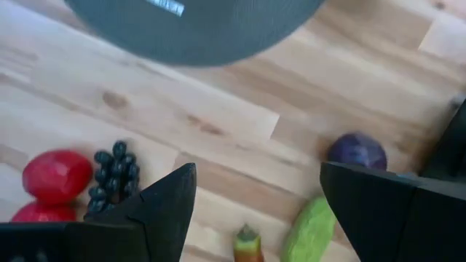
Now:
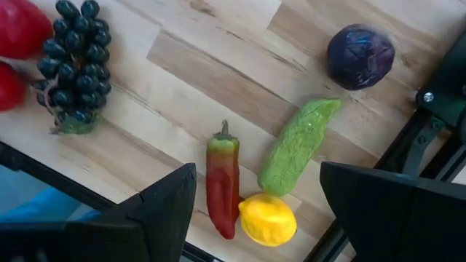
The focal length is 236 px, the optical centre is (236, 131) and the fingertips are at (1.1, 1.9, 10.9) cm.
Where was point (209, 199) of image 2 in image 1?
out of view
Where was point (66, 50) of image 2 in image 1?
[107, 194]
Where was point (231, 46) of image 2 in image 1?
[241, 157]
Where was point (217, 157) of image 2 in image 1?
[243, 258]
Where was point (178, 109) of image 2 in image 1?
[202, 211]
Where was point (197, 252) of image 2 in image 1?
out of view
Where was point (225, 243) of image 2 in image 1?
out of view
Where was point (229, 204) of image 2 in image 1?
out of view
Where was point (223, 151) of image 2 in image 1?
[248, 253]
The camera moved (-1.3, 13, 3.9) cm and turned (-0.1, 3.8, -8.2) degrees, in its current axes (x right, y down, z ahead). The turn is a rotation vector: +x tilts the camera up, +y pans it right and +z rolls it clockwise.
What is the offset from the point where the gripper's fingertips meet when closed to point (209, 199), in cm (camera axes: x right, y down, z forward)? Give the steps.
Same point in image 1: out of view, so can't triangulate
Depth by eye ≈ 27.1 cm
Right of the camera = (x - centre x) * depth / focal length = (209 - 236) * 27.1 / 236 = -3.1 cm
Down from the camera = (y - centre y) * depth / focal length = (199 - 131) * 27.1 / 236 = 7.8 cm
From the fingertips = (right, down, depth) - fingertips = (-3.1, 7.8, 27.1) - (1.1, 1.9, 10.9) = (-4.2, 5.9, 16.2) cm
Would the fingertips close on that exact spot? no
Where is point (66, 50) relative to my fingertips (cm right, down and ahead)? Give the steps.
Same point in image 1: (107, 194)
Lens distortion: small
With the camera's turn undone = (107, 194) rotated by (0.1, -3.8, 8.2) degrees = (78, 175)
Parallax in y = 175 - 50 = 125 px
Pixels from centre = 175 - 131 = 44 px
Depth = (focal length * move down - pixels from centre * move ahead) / parallax = (236 * 13 - 44 * 3.9) / 125 = (3068 - 171.6) / 125 = 2896.4 / 125 = 23.2 cm
Right of the camera ≈ -16.9 cm
Down from the camera ≈ -8.1 cm
From the fingertips = (right, down, depth) - fingertips = (-16.9, -8.1, 23.2) - (1.1, 1.9, 10.9) = (-18.0, -10.0, 12.3) cm
Would the fingertips close on that exact spot? no
